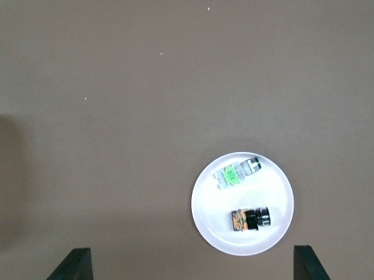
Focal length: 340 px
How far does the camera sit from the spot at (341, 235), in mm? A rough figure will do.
611
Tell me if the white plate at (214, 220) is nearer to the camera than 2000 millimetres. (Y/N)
Y.
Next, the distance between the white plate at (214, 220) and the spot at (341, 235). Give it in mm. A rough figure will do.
236
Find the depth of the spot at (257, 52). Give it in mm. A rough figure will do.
647
